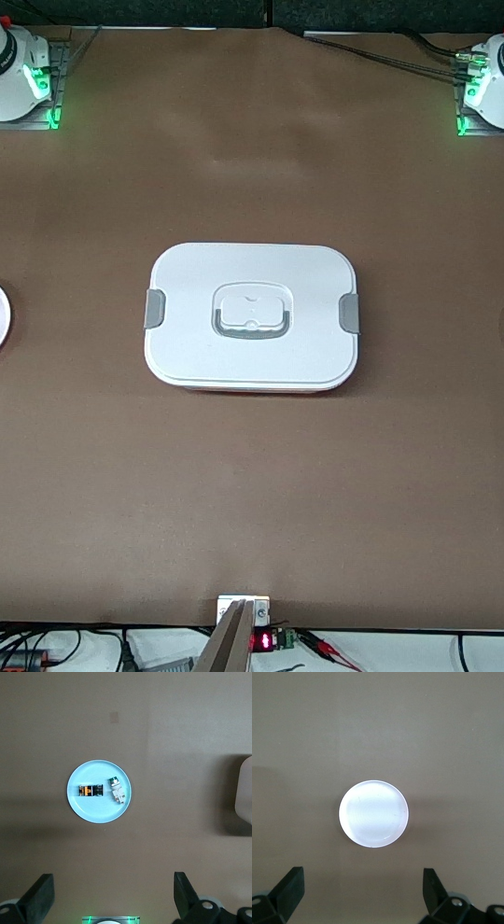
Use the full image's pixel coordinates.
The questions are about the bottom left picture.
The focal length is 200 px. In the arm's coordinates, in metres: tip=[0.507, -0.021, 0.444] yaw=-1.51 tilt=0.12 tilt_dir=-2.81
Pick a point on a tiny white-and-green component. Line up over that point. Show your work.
Tiny white-and-green component: pixel (116, 792)
Spot straight below the gripper: (119, 792)
Error right in the picture ≈ -0.008 m
Error up in the picture ≈ -0.001 m
Picture right, in the arm's axes = (cos(yaw), sin(yaw)) = (cos(-1.51), sin(-1.51)) = (0.061, -0.998)
Picture up, in the arm's axes = (-sin(yaw), cos(yaw)) = (0.998, 0.061)
Move = error right × picture right + error up × picture up = -0.008 × (0.061, -0.998) + (-0.001) × (0.998, 0.061) = (-0.001, 0.008) m
Goal = tip + move = (0.507, -0.021) + (-0.001, 0.008) = (0.506, -0.013) m
Distance to move = √((-0.001)² + 0.008²) = 0.008 m
Lined up before moving (within 0.02 m)? 0.008 < 0.02, so yes
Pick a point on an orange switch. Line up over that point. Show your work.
Orange switch: pixel (91, 791)
Spot straight below the gripper: (119, 792)
Error right in the picture ≈ -0.083 m
Error up in the picture ≈ 0.002 m
Picture right, in the arm's axes = (cos(yaw), sin(yaw)) = (cos(-1.51), sin(-1.51)) = (0.061, -0.998)
Picture up, in the arm's axes = (-sin(yaw), cos(yaw)) = (0.998, 0.061)
Move = error right × picture right + error up × picture up = -0.083 × (0.061, -0.998) + 0.002 × (0.998, 0.061) = (-0.003, 0.083) m
Goal = tip + move = (0.507, -0.021) + (-0.003, 0.083) = (0.504, 0.062) m
Distance to move = √((-0.003)² + 0.083²) = 0.083 m
Lined up before moving (within 0.02 m)? 0.083 ≥ 0.02, so no
